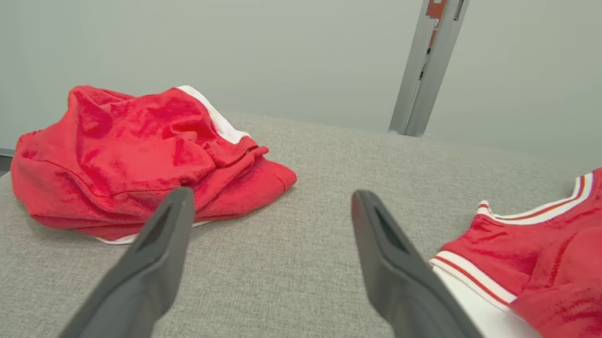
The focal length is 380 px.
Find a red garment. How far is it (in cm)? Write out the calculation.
Position in the image: (129, 147)
Edges: (13, 161), (288, 168)
Apparent size = √((288 − 13)² + (168 − 161)²) = 275 px
Actual size ≈ 20.8 cm
Distance from the camera = focal length × actual size / apparent size = 380 × 20.8 / 275 = 28.7 cm
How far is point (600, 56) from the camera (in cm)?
65.5
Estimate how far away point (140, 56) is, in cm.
76.5
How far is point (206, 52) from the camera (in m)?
0.74
